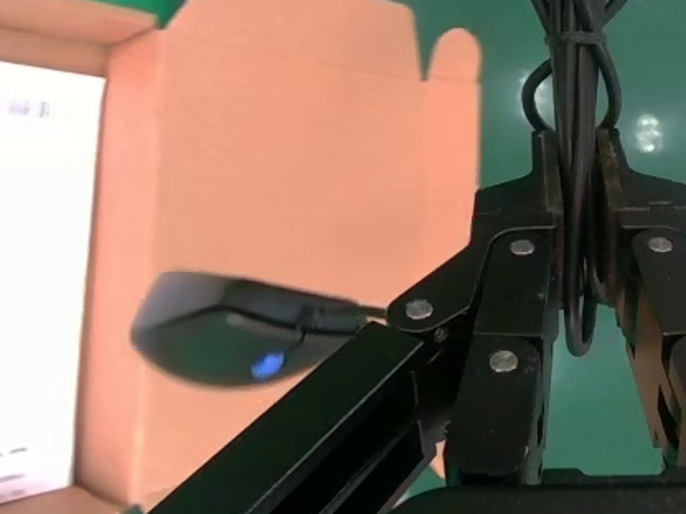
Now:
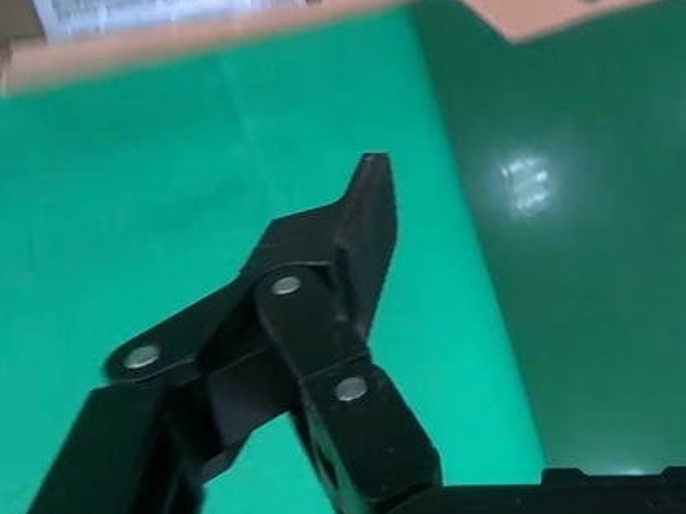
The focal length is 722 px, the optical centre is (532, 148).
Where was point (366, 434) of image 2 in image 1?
on the gripper
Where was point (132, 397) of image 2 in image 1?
on the gripper
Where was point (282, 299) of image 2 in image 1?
on the gripper
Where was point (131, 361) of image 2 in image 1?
on the gripper
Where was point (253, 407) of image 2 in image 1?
on the gripper
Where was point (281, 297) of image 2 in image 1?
on the gripper
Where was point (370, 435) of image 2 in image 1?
on the gripper
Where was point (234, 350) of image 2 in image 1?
on the gripper
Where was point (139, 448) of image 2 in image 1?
on the gripper
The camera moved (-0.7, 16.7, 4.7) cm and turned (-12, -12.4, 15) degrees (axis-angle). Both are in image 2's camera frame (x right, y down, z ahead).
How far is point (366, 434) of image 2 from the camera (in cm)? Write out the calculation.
In image 1: it moves with the camera, so can't triangulate
Depth ≈ 8.0 cm
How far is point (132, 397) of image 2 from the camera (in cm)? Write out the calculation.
In image 1: it moves with the camera, so can't triangulate
Depth ≈ 8.6 cm
